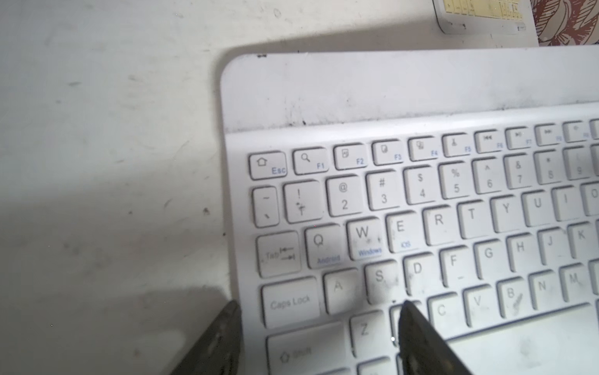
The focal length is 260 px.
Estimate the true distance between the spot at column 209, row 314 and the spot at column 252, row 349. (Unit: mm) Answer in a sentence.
Going straight from the spot at column 209, row 314 to the spot at column 252, row 349 covers 18 mm.
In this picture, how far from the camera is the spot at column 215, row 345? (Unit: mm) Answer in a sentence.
Along the camera's viewing axis, the spot at column 215, row 345 is 79 mm out.
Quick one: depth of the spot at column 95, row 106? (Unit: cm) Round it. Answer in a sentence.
The estimated depth of the spot at column 95, row 106 from the camera is 8 cm.
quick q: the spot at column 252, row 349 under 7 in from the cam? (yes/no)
Yes
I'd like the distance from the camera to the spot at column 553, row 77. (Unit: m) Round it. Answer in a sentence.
Measured from the camera, the spot at column 553, row 77 is 0.12 m away.
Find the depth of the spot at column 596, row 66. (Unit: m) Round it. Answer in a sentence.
Seen from the camera, the spot at column 596, row 66 lies at a depth of 0.12 m.
